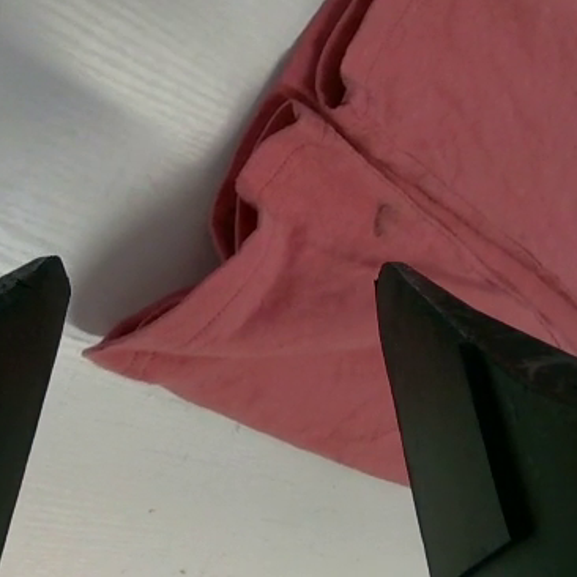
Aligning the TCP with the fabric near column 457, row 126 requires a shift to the right.
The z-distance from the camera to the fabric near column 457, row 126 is 28.1 cm.
